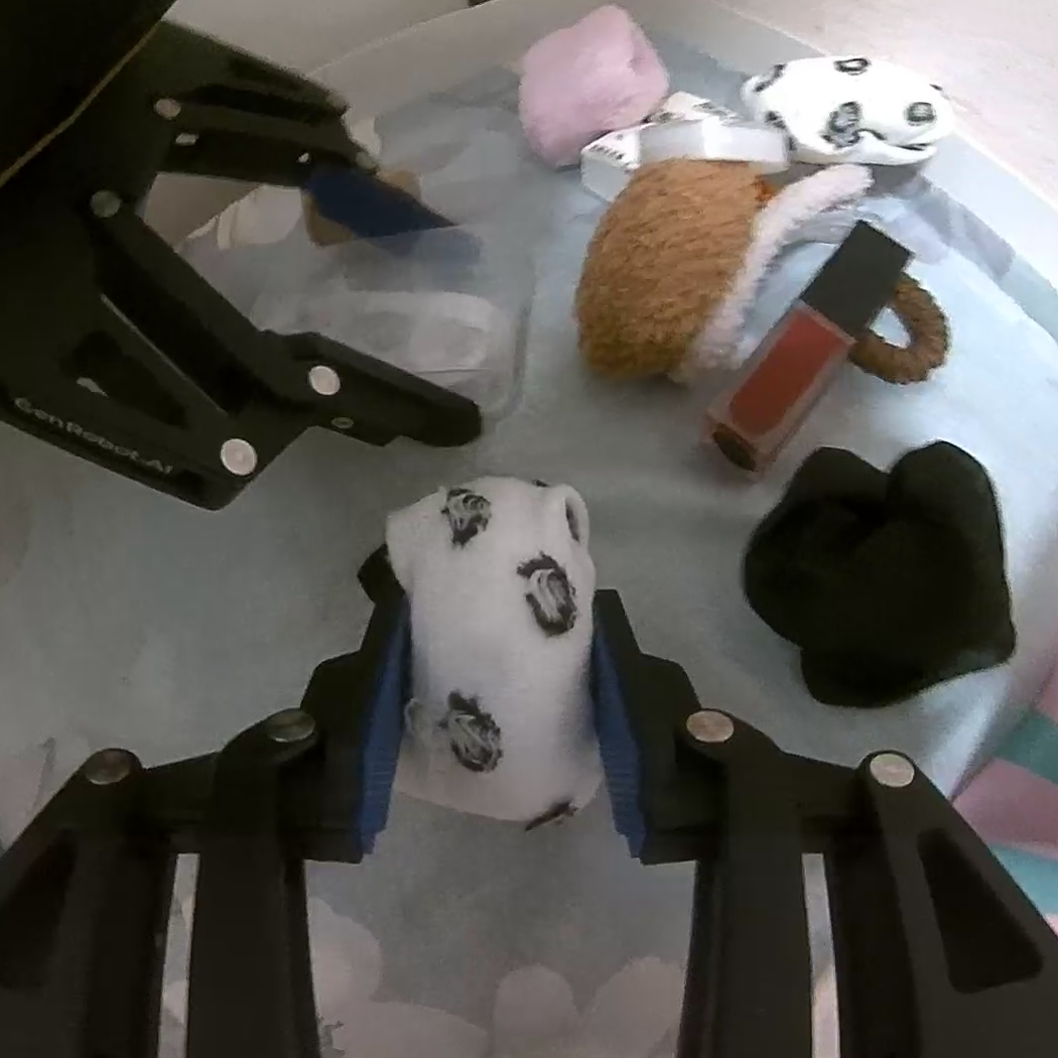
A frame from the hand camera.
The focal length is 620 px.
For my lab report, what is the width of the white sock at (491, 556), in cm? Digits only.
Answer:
3.0
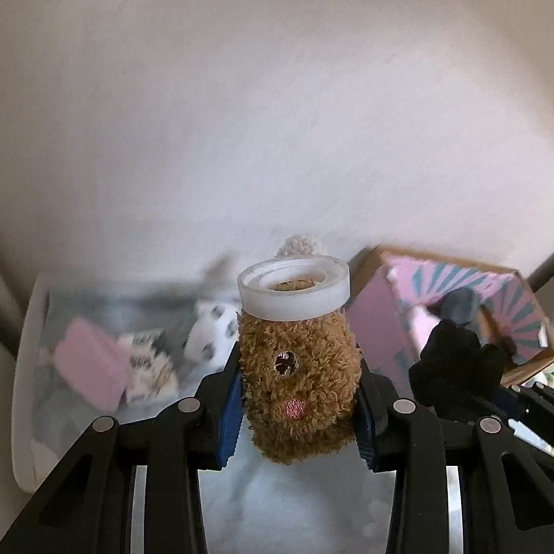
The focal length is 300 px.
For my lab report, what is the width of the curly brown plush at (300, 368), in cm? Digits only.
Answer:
3.7
